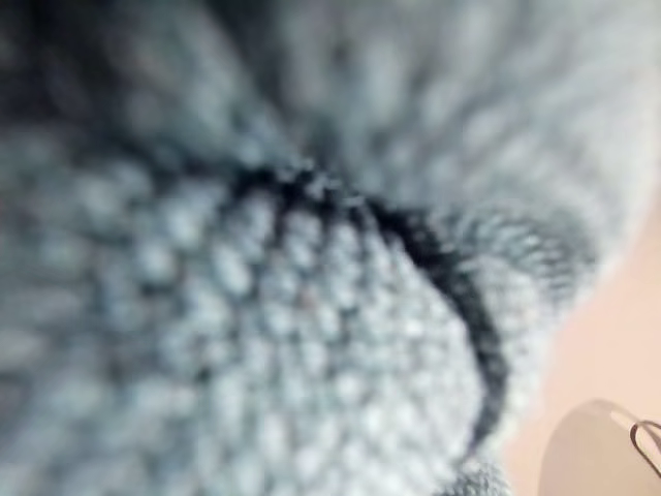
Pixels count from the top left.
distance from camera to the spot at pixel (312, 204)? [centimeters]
6.9 centimeters

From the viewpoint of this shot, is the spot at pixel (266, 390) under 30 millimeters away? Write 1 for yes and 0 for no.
0

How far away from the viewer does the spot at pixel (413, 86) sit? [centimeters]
6.3 centimeters

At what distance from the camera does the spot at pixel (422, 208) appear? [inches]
2.6 inches

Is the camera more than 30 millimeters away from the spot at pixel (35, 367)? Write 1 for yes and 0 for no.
1

